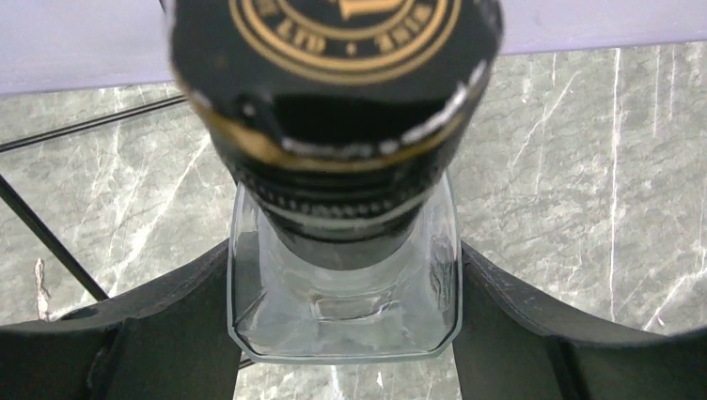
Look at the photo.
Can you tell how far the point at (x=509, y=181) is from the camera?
13.4 inches
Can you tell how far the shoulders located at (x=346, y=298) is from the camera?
5.2 inches
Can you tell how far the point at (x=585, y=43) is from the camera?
14.2 inches
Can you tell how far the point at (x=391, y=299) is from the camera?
5.2 inches
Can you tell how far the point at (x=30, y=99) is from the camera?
11.6 inches
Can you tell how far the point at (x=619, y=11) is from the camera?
12.3 inches
